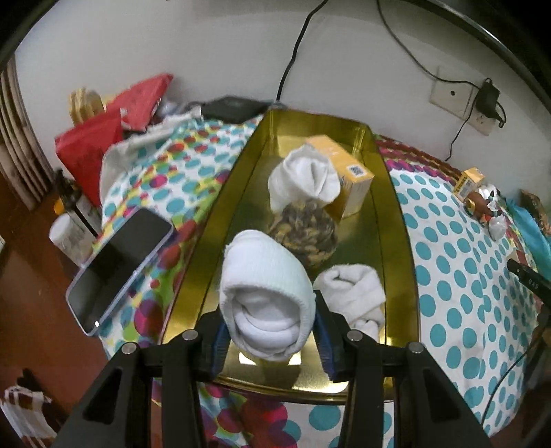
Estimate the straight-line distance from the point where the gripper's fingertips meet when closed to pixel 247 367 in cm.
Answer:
6.3

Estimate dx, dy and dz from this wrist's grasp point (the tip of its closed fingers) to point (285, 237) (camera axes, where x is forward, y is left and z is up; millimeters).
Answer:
(14, -10, 35)

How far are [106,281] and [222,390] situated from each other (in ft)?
0.485

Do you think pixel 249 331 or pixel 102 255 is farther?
pixel 102 255

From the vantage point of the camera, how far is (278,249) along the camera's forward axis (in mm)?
90

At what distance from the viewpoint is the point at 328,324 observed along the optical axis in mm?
84

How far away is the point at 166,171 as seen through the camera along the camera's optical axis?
0.262 m

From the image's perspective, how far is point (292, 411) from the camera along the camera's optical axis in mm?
113

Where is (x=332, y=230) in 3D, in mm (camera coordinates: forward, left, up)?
(150, -44, 5)

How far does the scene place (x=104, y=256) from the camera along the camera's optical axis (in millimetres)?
172

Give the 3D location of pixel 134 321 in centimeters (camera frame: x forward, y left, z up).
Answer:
(13.7, 11.3, -6.9)

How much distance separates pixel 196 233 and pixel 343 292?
5.63 inches

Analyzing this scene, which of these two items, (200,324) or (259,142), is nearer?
(200,324)

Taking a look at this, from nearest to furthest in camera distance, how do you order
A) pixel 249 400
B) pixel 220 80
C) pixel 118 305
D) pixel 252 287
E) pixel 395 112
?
1. pixel 252 287
2. pixel 249 400
3. pixel 118 305
4. pixel 395 112
5. pixel 220 80

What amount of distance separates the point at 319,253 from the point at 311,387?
3.96 inches

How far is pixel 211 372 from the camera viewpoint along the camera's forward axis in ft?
0.201

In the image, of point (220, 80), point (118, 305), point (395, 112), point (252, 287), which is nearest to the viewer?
point (252, 287)

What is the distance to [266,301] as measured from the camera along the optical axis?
0.268 ft

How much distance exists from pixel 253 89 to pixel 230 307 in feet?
1.501

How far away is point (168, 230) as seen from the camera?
0.191m

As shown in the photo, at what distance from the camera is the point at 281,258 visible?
0.087 meters

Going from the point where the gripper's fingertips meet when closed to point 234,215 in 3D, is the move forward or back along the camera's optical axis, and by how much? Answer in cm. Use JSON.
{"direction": "forward", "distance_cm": 8.0}

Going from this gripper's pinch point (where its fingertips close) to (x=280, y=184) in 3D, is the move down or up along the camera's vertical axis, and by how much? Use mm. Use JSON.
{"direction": "up", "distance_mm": 80}

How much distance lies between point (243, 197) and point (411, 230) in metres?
0.200

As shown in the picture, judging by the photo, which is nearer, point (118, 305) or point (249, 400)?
point (249, 400)

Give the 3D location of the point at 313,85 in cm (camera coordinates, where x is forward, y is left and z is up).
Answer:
(33.3, -8.2, 30.1)

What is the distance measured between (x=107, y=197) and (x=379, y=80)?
1.713 feet
